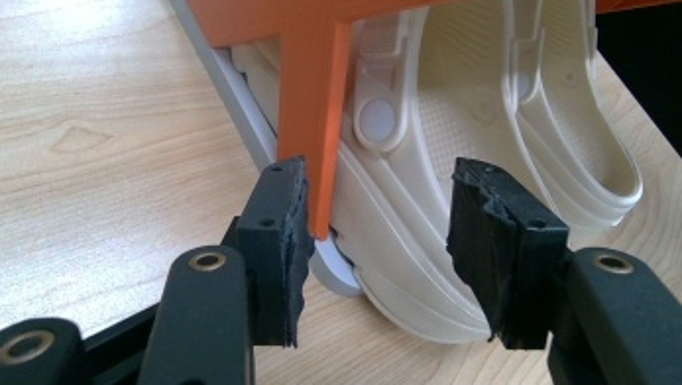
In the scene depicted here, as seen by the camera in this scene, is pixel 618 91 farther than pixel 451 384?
Yes

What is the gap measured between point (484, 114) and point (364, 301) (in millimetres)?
107

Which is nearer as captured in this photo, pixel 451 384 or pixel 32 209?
pixel 32 209

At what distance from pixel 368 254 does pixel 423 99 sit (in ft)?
0.305

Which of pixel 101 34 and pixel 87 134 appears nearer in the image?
pixel 87 134

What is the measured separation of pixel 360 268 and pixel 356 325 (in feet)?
0.094

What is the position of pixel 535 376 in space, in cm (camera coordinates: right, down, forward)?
(10.5, 10.0, 23.2)

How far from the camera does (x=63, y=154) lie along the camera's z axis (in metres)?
0.163

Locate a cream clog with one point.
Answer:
(472, 148)

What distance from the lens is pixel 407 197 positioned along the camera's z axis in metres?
0.160

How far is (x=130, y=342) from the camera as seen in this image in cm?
6.8

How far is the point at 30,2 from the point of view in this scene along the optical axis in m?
0.185

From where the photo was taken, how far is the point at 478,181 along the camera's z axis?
94 millimetres

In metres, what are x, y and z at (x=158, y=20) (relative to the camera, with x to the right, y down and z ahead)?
(-0.093, -0.088, 0.214)

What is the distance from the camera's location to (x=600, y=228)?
242mm

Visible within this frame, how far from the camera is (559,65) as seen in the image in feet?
0.894

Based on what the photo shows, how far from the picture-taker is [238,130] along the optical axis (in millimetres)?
207

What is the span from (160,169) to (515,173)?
0.524 feet
